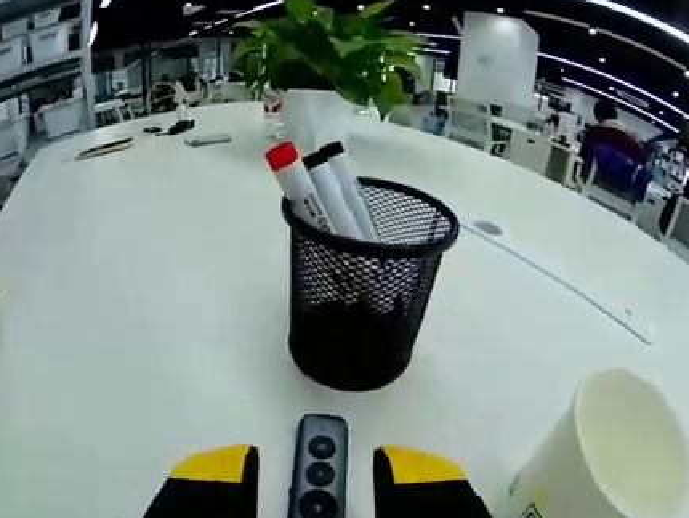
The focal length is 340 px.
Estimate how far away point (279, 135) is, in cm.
75.1
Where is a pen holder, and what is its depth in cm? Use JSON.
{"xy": [359, 294], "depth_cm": 14.8}
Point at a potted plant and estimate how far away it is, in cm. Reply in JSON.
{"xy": [330, 61], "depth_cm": 46.9}
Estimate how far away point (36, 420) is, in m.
0.150
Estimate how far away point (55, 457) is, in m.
0.135
